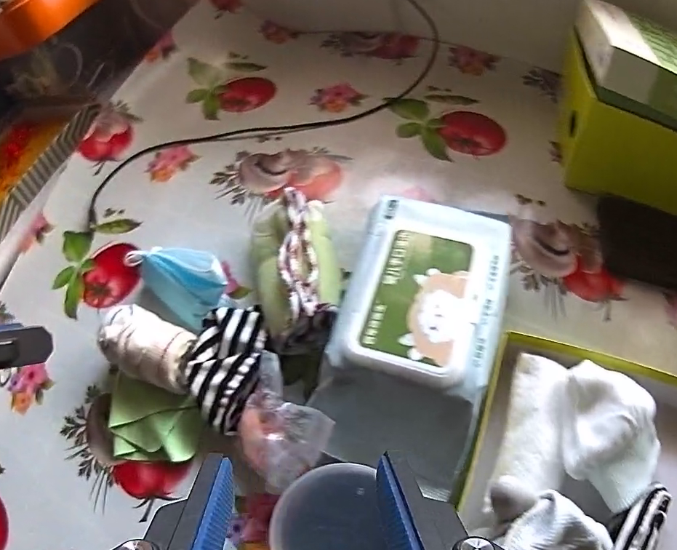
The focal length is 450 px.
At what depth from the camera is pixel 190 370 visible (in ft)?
0.872

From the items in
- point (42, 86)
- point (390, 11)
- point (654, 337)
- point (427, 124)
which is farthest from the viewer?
point (42, 86)

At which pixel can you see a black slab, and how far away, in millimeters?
(673, 254), 301 millimeters

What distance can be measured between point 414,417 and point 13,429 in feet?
1.075

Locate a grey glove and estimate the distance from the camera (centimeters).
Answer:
(549,527), 16.8 centimeters

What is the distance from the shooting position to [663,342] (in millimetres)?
271

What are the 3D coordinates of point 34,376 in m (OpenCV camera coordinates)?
(-0.262, 0.079, 0.315)

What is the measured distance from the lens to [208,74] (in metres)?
0.490

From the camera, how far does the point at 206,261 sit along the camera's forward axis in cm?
30.1

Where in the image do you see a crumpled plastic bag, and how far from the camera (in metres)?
[281, 428], 0.232 metres

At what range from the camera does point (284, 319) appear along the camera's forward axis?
270 mm

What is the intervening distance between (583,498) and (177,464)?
25.7cm

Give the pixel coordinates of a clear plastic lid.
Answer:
(335, 535)

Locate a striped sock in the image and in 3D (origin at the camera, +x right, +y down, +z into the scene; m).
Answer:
(640, 530), at (0.170, 0.128, 0.173)

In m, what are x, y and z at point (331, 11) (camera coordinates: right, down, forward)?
(-0.002, -0.337, 0.497)

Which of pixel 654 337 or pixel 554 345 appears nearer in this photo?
pixel 554 345

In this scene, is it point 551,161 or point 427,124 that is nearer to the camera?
point 551,161

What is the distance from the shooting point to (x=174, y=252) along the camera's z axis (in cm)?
32.4

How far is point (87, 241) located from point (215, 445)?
0.250 metres

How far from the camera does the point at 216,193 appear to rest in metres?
0.392

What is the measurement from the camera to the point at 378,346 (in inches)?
8.77

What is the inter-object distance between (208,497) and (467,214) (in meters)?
0.233
